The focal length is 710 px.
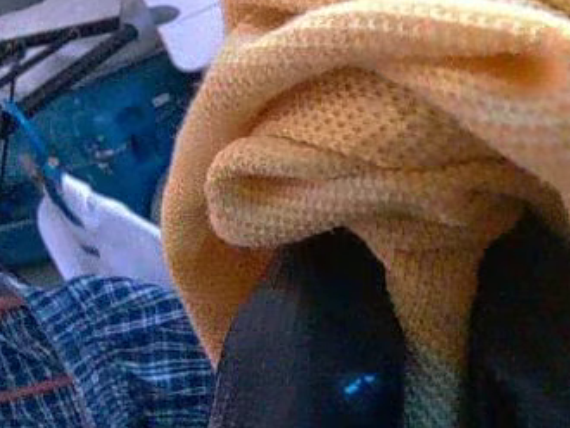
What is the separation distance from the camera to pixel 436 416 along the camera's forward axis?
0.064 meters

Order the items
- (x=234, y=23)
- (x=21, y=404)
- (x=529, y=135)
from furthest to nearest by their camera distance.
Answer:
(x=21, y=404)
(x=234, y=23)
(x=529, y=135)

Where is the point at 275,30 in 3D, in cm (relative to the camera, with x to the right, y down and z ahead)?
(-0.1, -1.8, 6.7)

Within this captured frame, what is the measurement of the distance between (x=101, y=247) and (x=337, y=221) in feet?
2.095

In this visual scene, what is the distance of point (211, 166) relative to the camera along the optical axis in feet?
0.238

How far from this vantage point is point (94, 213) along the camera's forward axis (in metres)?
0.660

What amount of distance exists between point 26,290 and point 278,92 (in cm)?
53.7

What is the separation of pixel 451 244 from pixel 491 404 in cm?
1.4

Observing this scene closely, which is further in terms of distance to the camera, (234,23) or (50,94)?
(50,94)

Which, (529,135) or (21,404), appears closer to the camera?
(529,135)

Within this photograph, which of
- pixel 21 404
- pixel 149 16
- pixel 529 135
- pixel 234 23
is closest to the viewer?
pixel 529 135

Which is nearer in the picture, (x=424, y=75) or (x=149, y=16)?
(x=424, y=75)

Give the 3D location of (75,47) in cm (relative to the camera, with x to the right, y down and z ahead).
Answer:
(-26.9, -21.5, 90.3)

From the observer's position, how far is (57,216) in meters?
0.706

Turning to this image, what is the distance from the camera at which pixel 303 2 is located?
6.4cm

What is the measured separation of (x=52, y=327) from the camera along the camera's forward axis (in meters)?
0.551

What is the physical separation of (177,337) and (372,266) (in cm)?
52.5

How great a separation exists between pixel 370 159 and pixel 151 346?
53.9 centimetres

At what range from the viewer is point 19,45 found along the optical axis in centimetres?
89.2

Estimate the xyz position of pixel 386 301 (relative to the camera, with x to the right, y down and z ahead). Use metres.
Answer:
(0.009, 0.008, 0.064)

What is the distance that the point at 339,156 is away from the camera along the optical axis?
6.1 centimetres

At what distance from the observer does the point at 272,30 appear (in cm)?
6.9
